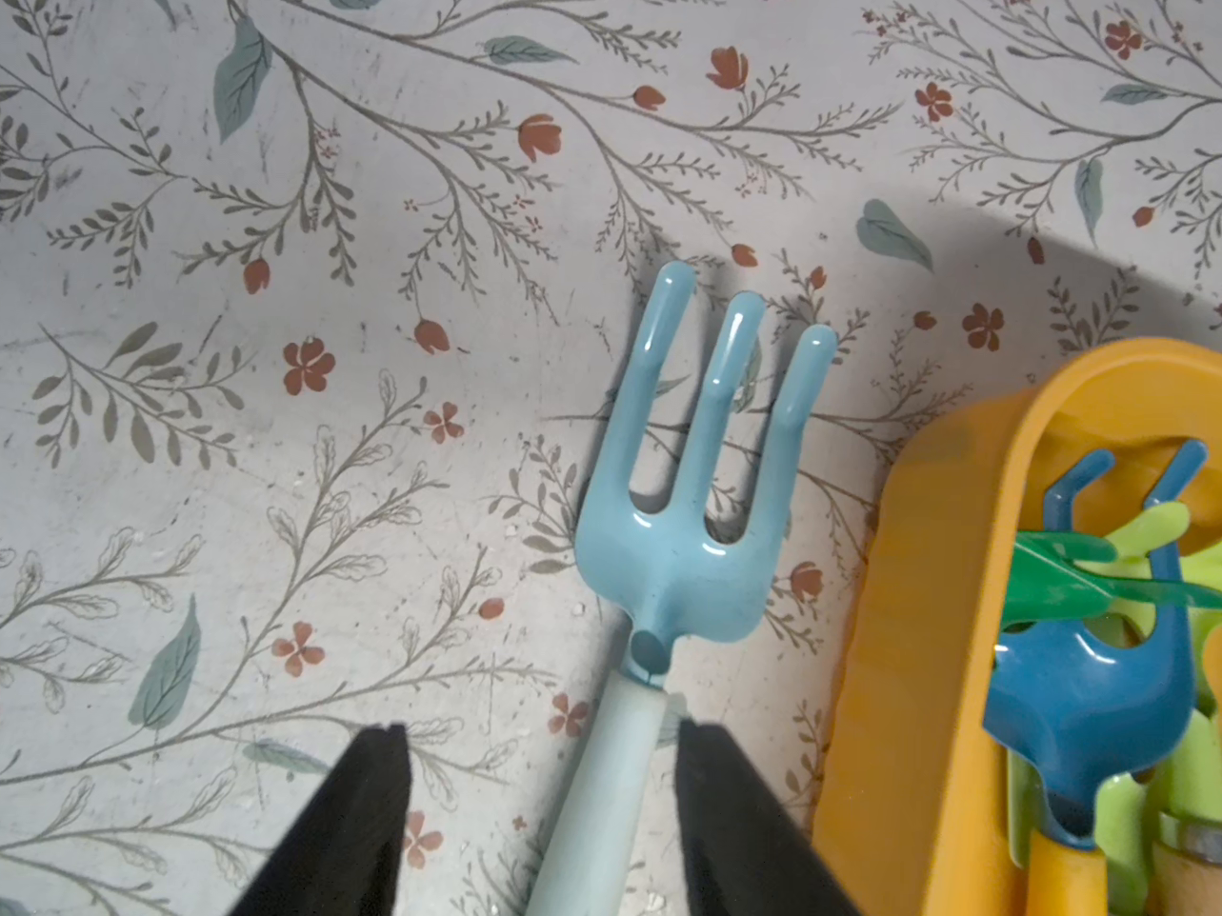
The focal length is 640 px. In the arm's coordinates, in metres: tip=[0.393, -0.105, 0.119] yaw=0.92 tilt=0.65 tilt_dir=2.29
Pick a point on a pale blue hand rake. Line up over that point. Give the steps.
Pale blue hand rake: pixel (690, 584)
Where the gripper would land: (484, 632)
Error right in the picture: about 0.063 m
Error up in the picture: about 0.014 m
Picture right, in the arm's axes = (cos(yaw), sin(yaw)) = (cos(0.92), sin(0.92)) = (0.606, 0.796)
Picture up, in the arm's axes = (-sin(yaw), cos(yaw)) = (-0.796, 0.606)
Move = error right * picture right + error up * picture up = 0.063 * (0.606, 0.796) + 0.014 * (-0.796, 0.606) = (0.027, 0.059) m
New position = tip + move = (0.393, -0.105) + (0.027, 0.059) = (0.420, -0.046) m
Distance to move = sqrt(0.027^2 + 0.059^2) = 0.065 m
Lined up already (within 0.02 m)? 0.065 >= 0.02, so no
